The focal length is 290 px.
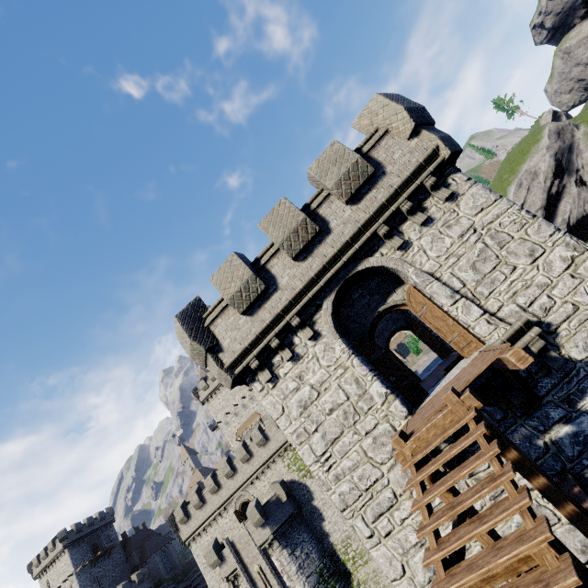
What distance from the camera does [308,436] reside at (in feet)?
29.6

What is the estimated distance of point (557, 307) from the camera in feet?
24.5

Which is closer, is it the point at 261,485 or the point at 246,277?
the point at 246,277

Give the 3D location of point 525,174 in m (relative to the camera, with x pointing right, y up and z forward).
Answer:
(42.81, 22.12, 54.25)

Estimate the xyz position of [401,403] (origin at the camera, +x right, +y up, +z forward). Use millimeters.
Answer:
(2992, -3043, 8148)

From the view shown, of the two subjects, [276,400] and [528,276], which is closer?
[528,276]

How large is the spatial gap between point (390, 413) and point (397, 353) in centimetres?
6900

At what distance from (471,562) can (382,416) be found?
4.69 meters

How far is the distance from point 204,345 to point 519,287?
9.57 meters

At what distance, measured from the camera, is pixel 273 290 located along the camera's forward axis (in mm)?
9984

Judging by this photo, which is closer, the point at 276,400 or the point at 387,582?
the point at 276,400

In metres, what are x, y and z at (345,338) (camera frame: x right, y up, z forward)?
(1.80, -1.54, 10.18)

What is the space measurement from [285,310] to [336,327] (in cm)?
179

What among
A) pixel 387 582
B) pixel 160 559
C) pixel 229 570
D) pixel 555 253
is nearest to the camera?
pixel 555 253

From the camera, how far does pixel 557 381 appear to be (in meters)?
7.16

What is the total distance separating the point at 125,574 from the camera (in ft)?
201

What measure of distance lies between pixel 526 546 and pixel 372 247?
7.61 metres

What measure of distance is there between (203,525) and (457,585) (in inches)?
1747

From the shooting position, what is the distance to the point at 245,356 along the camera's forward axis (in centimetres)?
995

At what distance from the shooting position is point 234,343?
398 inches

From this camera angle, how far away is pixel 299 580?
29203 mm

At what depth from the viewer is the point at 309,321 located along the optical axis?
9805 millimetres

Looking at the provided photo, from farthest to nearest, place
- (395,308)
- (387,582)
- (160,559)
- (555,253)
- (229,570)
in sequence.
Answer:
1. (160,559)
2. (229,570)
3. (387,582)
4. (395,308)
5. (555,253)
